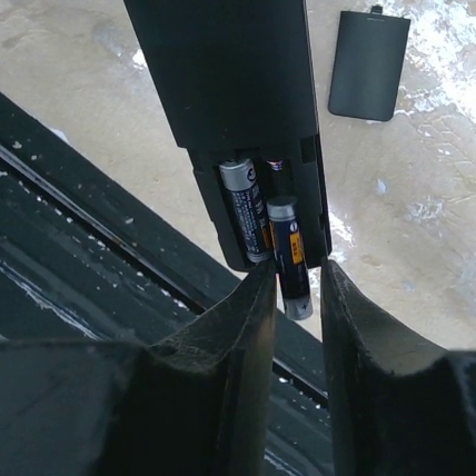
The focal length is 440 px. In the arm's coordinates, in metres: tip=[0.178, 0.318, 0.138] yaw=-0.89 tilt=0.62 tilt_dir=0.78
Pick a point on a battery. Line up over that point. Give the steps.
Battery: at (238, 175)
Where the gripper would land: (296, 268)
Error right in the image ≈ -0.014 m
Error up in the image ≈ 0.036 m
Image right, in the arm's axes = (cos(yaw), sin(yaw)) = (cos(-0.89), sin(-0.89)) = (0.629, -0.777)
Image up, in the arm's axes = (-sin(yaw), cos(yaw)) = (0.777, 0.629)
Move = error right * image right + error up * image up = -0.014 * (0.629, -0.777) + 0.036 * (0.777, 0.629) = (0.019, 0.034) m
Target = tip + move = (0.178, 0.318) + (0.019, 0.034) = (0.197, 0.352) m
Distance to move = sqrt(0.019^2 + 0.034^2) = 0.039 m
Lined up to begin with (within 0.02 m)? 0.039 >= 0.02, so no
